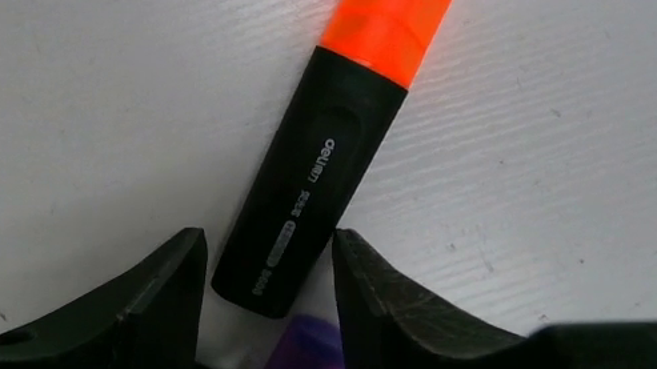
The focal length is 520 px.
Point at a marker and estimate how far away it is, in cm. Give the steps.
Location: (368, 56)
Edges: (289, 106), (376, 150)
Apparent span = √((376 - 289)² + (150 - 106)²) = 97 px
True span ≈ 2.6 cm
Distance from the camera = focal length · true span / apparent span = 520 · 2.6 / 97 = 13.9 cm
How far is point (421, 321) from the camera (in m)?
0.079
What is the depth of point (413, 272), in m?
0.156
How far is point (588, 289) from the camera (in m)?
0.160
